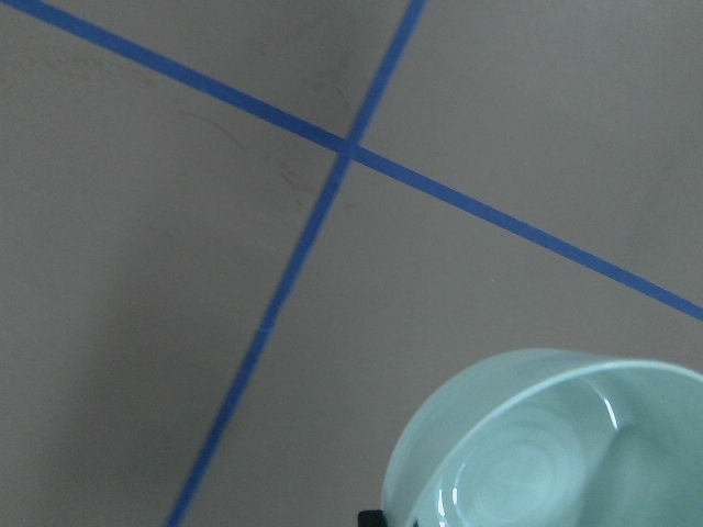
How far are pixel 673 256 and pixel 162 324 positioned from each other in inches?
14.98

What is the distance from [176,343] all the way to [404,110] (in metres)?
0.219

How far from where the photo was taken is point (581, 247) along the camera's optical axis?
37.7 cm

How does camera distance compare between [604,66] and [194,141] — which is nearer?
[194,141]

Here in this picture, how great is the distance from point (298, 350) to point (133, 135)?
177 millimetres

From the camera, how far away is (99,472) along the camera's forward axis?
35.9cm

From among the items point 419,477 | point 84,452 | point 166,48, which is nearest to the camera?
point 419,477

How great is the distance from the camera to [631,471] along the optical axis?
19.4 cm

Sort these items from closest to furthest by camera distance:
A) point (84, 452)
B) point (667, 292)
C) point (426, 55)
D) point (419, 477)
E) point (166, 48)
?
point (419, 477)
point (166, 48)
point (426, 55)
point (84, 452)
point (667, 292)

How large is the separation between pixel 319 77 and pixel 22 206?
201 millimetres

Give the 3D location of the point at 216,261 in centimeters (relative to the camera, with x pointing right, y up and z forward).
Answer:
(-9.0, 0.3, 33.9)

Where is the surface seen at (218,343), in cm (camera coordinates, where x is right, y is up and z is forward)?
(-9.2, -5.3, 35.1)

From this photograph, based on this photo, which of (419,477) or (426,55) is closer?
(419,477)

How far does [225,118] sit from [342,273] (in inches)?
5.00

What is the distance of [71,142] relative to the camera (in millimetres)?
310

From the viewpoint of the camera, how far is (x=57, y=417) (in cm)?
34.6

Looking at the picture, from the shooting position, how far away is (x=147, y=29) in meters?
0.303

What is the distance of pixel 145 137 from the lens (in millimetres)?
316

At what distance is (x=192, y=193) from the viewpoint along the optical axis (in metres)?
0.327

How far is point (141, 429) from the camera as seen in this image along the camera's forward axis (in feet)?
1.171

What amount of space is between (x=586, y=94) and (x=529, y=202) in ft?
0.269

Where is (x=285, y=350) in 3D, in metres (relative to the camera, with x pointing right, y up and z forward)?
(-0.047, -0.060, 0.360)

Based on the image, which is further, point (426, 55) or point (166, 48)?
point (426, 55)
